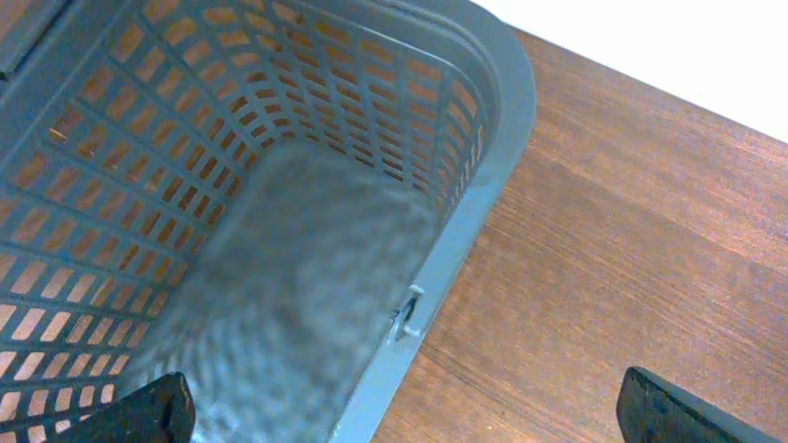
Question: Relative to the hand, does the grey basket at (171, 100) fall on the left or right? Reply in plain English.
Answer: To center on the grey basket at (171, 100), the arm must translate left.

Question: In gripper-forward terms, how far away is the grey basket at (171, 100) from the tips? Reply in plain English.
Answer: Measured along the approach axis, the fingertips are short of the grey basket at (171, 100) by 0.284 m.

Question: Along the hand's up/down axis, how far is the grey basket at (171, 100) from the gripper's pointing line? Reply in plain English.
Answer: From the hand camera's perspective, the grey basket at (171, 100) is offset from the gripper centerline by 0.022 m up.

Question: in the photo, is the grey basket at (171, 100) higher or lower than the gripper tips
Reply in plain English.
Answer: The grey basket at (171, 100) is higher in the photo.

